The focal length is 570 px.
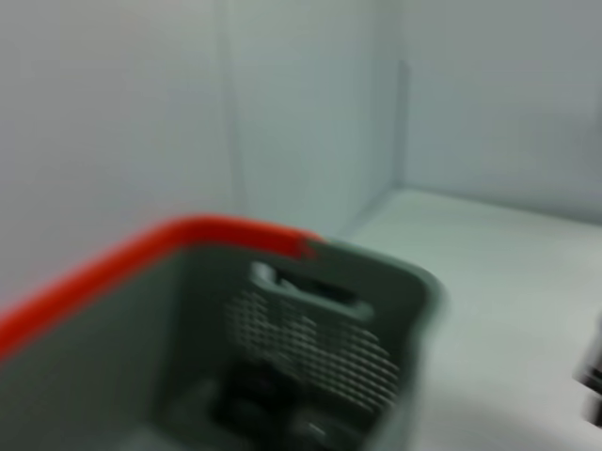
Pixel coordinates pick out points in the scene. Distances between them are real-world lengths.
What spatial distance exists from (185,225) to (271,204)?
135 mm

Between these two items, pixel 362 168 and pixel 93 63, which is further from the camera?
pixel 362 168

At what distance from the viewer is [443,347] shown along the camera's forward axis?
622mm

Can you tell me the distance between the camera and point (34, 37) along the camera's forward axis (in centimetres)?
35.5

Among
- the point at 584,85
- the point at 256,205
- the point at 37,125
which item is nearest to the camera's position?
the point at 37,125

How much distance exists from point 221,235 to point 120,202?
3.65 inches

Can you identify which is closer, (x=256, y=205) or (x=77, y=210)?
(x=77, y=210)

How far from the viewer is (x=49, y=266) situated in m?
0.404

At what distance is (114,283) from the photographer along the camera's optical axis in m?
0.447

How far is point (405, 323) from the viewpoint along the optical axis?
0.435 m

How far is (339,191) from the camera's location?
0.726m

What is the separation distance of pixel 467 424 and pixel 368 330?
0.155m

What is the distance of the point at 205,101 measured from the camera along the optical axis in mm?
488

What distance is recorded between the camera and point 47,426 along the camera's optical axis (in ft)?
1.402

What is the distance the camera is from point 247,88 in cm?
53.0

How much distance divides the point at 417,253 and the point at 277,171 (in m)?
0.274

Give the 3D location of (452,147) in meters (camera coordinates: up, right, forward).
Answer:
(0.124, 0.238, 0.868)

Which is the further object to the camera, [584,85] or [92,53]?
[584,85]

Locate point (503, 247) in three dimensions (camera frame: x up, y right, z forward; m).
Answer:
(-0.025, 0.282, 0.779)

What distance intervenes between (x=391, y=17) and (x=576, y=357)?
1.492 feet

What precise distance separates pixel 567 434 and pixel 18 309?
46.4 cm

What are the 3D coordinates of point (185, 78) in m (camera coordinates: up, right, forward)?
(0.122, -0.088, 0.464)

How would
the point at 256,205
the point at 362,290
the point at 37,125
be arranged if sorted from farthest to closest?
the point at 256,205 → the point at 362,290 → the point at 37,125
